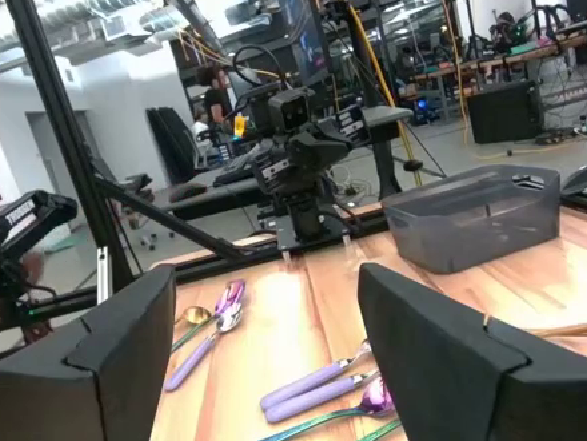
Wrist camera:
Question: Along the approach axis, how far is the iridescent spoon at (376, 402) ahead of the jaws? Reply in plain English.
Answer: In the pointing direction, the distance still to close between the jaws and the iridescent spoon at (376, 402) is 17.8 centimeters.

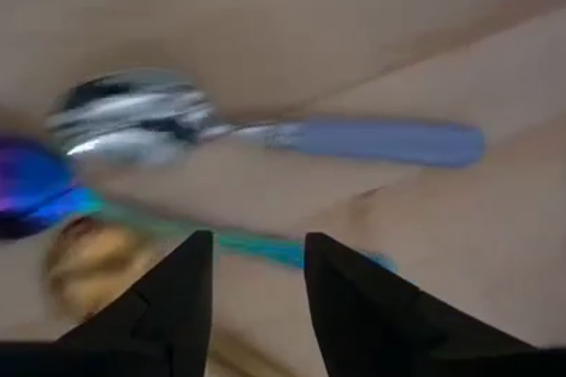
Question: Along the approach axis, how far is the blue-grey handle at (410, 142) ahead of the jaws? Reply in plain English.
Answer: In the pointing direction, the distance still to close between the jaws and the blue-grey handle at (410, 142) is 8.2 centimeters.

